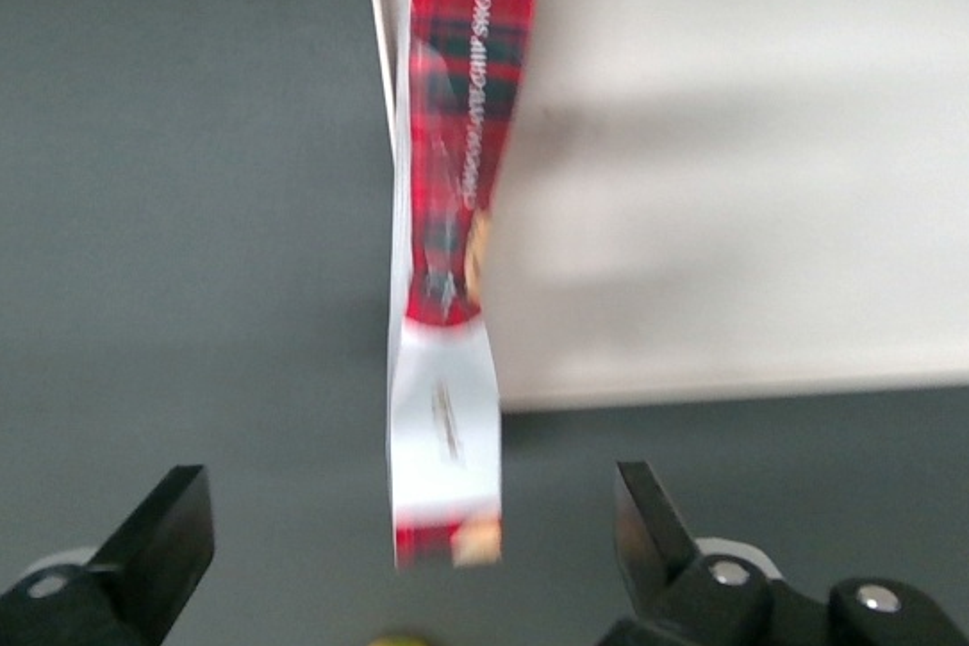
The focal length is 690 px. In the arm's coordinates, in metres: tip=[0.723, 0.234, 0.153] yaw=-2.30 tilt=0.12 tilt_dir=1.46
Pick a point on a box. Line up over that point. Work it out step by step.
Box: at (454, 202)
Where the gripper would land: (442, 350)
Error right in the image ≈ 0.005 m
Error up in the image ≈ 0.050 m
Image right, in the arm's axes = (cos(yaw), sin(yaw)) = (cos(-2.30), sin(-2.30)) = (-0.666, -0.746)
Image up, in the arm's axes = (-sin(yaw), cos(yaw)) = (0.746, -0.666)
Move = error right * image right + error up * image up = 0.005 * (-0.666, -0.746) + 0.050 * (0.746, -0.666) = (0.034, -0.037) m
Goal = tip + move = (0.723, 0.234) + (0.034, -0.037) = (0.757, 0.197) m
Distance to move = sqrt(0.034^2 + (-0.037)^2) = 0.050 m
Lined up before moving (within 0.02 m)? 0.050 >= 0.02, so no
